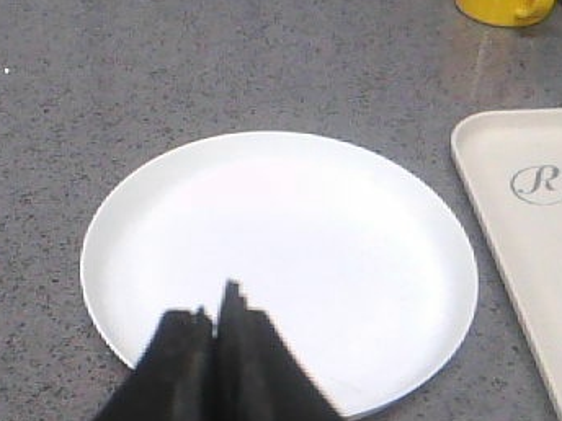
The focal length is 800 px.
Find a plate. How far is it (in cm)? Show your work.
Location: (335, 240)
Endpoints: (92, 218), (474, 309)
Span in the image = sqrt((474 - 92)**2 + (309 - 218)**2) = 393 px
Actual span ~ 18.5 cm
Depth = focal length * actual span / span in the image = 800 * 18.5 / 393 = 37.7 cm
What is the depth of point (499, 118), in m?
0.47
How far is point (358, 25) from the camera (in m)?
0.58
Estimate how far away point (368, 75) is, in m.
0.53
